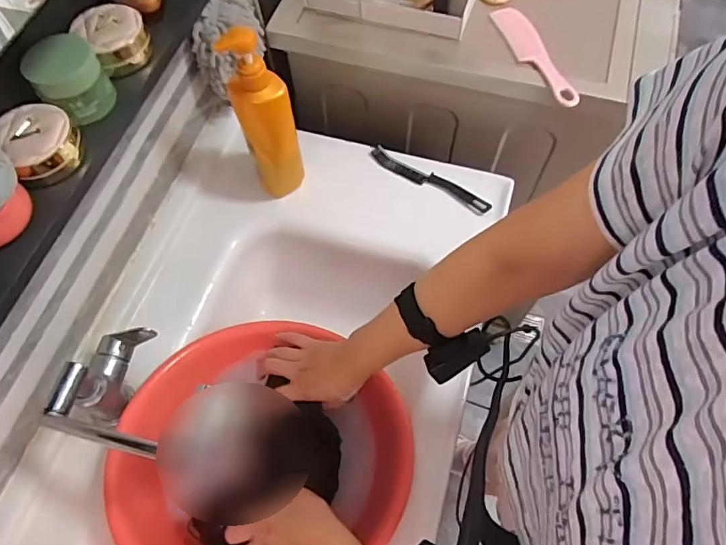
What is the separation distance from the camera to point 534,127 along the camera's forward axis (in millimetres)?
792

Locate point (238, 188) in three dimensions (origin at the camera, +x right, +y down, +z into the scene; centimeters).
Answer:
(-20.4, -13.7, 80.9)

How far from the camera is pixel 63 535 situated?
63.1 centimetres

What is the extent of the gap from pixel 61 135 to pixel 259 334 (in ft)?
1.238

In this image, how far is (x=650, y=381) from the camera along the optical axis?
264 mm

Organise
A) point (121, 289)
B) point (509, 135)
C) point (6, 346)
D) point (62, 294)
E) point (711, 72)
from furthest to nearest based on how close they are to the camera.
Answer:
point (509, 135), point (121, 289), point (62, 294), point (6, 346), point (711, 72)

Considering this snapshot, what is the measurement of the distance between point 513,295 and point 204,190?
1.744 ft

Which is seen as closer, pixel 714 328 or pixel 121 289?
pixel 714 328

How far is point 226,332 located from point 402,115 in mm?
466

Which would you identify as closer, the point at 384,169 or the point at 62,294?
the point at 62,294

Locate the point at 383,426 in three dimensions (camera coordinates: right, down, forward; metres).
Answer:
(0.027, 0.205, 0.653)

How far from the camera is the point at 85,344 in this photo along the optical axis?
666 mm

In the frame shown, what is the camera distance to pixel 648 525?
0.249m

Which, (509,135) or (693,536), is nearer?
(693,536)

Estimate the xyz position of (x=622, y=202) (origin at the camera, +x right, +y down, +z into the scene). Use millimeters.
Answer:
(163, -44, 316)

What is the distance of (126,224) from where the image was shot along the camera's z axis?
0.698 meters

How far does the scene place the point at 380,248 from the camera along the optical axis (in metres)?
0.780

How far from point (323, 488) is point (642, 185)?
524mm

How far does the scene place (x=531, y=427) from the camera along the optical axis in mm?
397

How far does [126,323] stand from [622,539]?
2.150 feet

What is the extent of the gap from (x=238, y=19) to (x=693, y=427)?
75.5 centimetres

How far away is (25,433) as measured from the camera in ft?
1.960

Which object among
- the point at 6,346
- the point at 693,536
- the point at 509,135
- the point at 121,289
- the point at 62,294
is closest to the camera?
the point at 693,536
